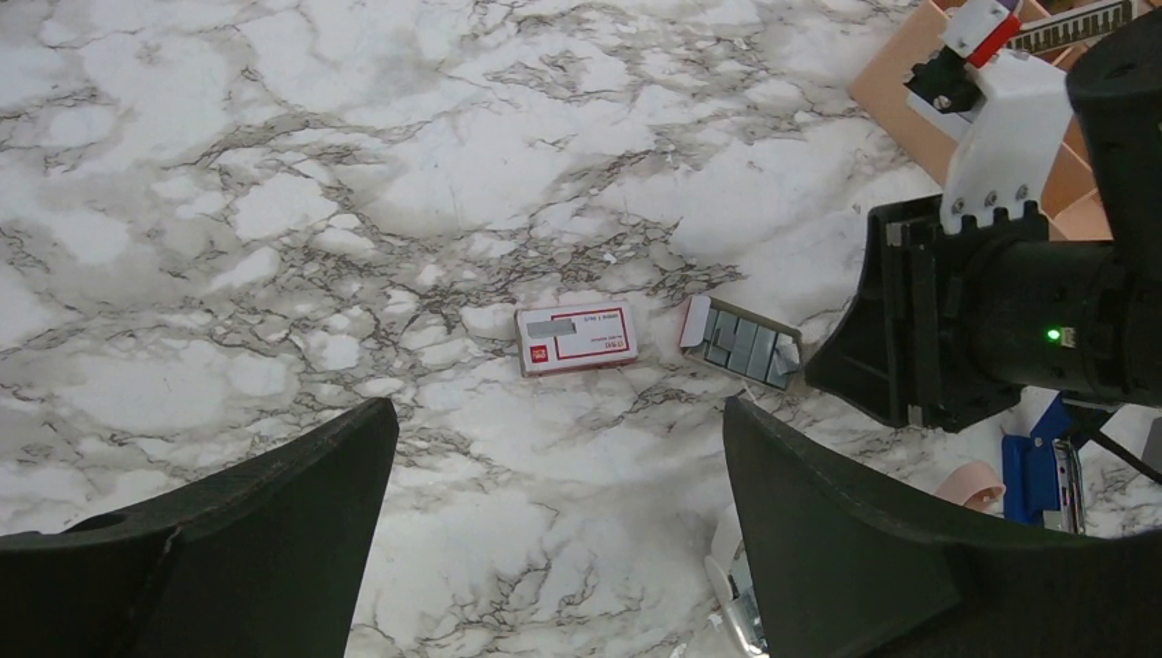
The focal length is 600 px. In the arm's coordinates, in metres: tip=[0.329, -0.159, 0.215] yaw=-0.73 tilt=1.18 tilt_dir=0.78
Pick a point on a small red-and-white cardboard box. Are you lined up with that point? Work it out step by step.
Small red-and-white cardboard box: at (577, 336)
Spot straight below the gripper: (515, 472)
Offset right in the picture ≈ 0.033 m
Offset up in the picture ≈ 0.076 m
Picture right, in the arm's axes = (cos(yaw), sin(yaw)) = (cos(-0.73), sin(-0.73)) = (0.745, -0.667)
Picture up, in the arm's axes = (-sin(yaw), cos(yaw)) = (0.667, 0.745)
Move = offset right × picture right + offset up × picture up = 0.033 × (0.745, -0.667) + 0.076 × (0.667, 0.745) = (0.075, 0.035) m
New position = tip + move = (0.329, -0.159) + (0.075, 0.035) = (0.404, -0.124) m
Length of the move = √(0.075² + 0.035²) = 0.083 m
Lined up (within 0.02 m)? 0.083 ≥ 0.02, so no
